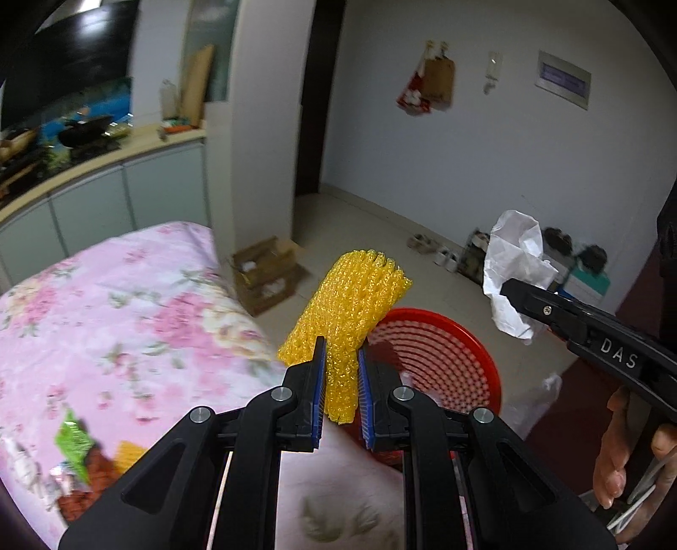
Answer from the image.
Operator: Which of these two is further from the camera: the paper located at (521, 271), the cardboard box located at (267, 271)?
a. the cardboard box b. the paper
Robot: a.
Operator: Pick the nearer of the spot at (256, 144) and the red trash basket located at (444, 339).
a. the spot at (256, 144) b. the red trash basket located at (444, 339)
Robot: b.
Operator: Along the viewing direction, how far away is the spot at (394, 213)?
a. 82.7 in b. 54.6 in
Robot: a.
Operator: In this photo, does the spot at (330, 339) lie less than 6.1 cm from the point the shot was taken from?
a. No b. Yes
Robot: a.
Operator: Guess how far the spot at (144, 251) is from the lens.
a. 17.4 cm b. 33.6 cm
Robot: b.
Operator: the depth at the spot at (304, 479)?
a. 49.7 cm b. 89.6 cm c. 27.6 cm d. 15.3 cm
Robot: d.
